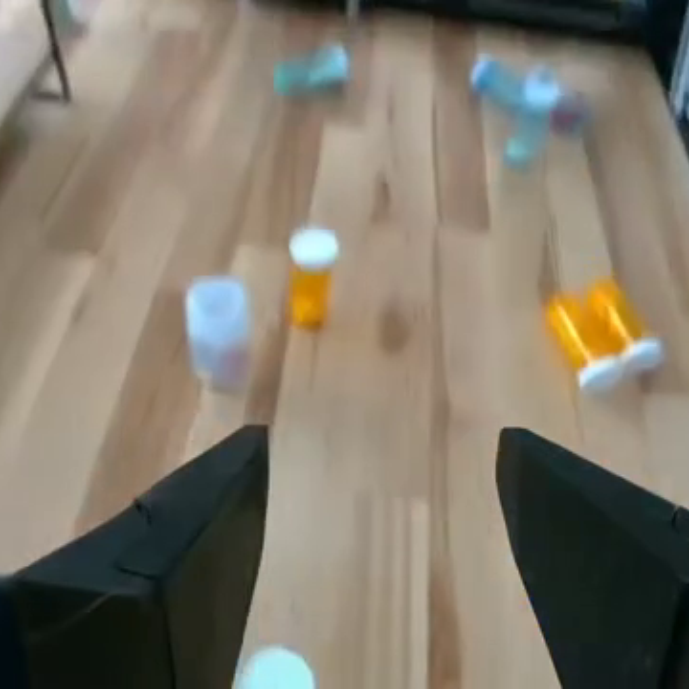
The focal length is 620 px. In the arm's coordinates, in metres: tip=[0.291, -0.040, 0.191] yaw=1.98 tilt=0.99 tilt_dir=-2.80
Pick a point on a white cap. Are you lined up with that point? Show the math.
White cap: pixel (311, 245)
Spot straight below the gripper: (316, 666)
Offset right in the image ≈ -0.011 m
Offset up in the image ≈ 0.199 m
Image right, in the arm's axes = (cos(yaw), sin(yaw)) = (cos(1.98), sin(1.98)) = (-0.398, 0.917)
Image up, in the arm's axes = (-sin(yaw), cos(yaw)) = (-0.917, -0.398)
Move = offset right * image right + offset up * image up = -0.011 * (-0.398, 0.917) + 0.199 * (-0.917, -0.398) = (-0.178, -0.089) m
New position = tip + move = (0.291, -0.040) + (-0.178, -0.089) = (0.113, -0.129) m
Length of the move = sqrt((-0.178)^2 + (-0.089)^2) = 0.199 m
Lined up (within 0.02 m)? 0.199 >= 0.02, so no
